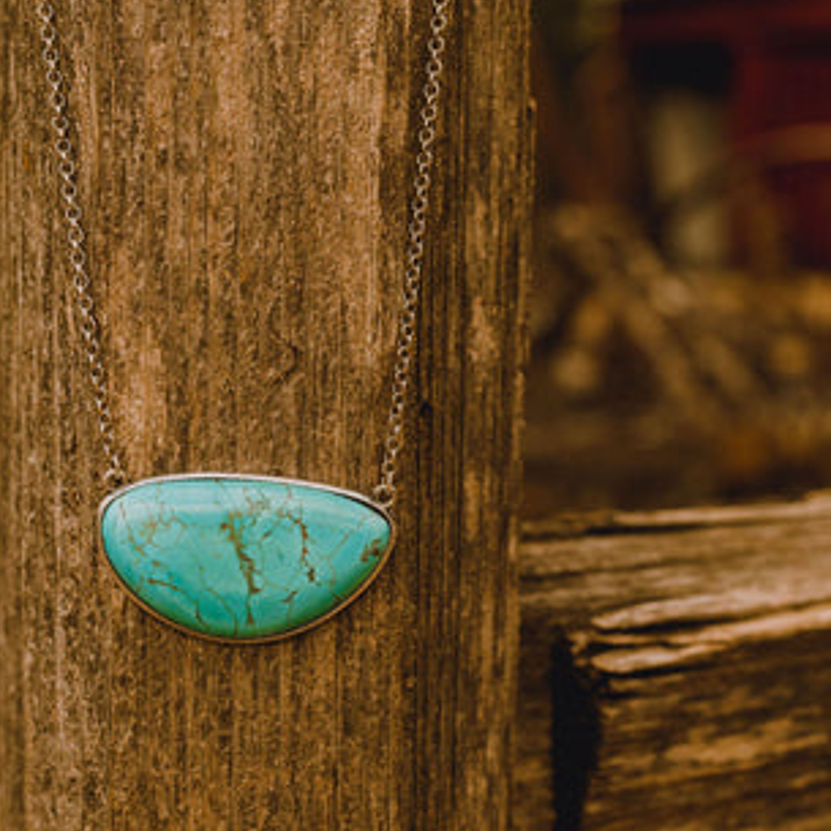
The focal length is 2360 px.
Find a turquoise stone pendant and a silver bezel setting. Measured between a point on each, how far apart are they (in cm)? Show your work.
Turquoise stone pendant: at (243, 551), depth ≈ 56.2 cm
Silver bezel setting: at (246, 478), depth ≈ 56.4 cm
Difference in the image plane ≈ 1.7 cm
Depth difference = 56.4 − 56.2 = 0.2 cm
Straight-line distance = √(difference in the image plane² + depth difference²) = √(1.7² + 0.2²) = 1.7 cm
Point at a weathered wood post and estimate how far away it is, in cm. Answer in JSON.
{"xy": [257, 347], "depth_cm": 57.2}
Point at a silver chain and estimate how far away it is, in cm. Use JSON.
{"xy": [58, 72], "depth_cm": 57.9}
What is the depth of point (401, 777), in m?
0.595
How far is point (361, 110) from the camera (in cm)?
56.4
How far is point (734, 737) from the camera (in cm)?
69.9
